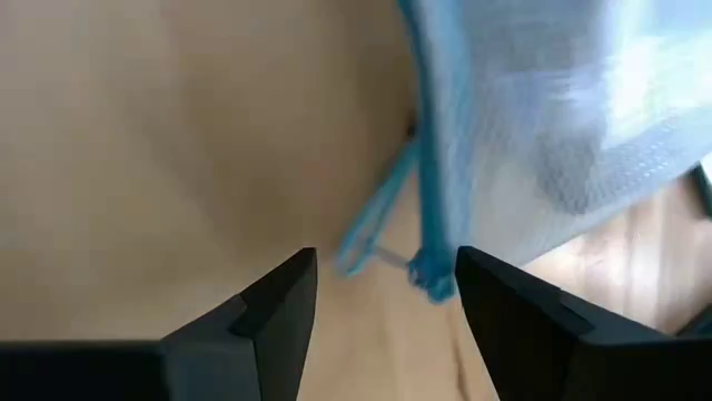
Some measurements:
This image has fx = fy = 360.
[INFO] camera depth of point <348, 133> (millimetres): 124
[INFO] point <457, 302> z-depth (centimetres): 16.5
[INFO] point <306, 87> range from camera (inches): 4.5
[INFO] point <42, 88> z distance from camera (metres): 0.085
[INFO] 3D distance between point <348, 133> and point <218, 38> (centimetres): 4.9
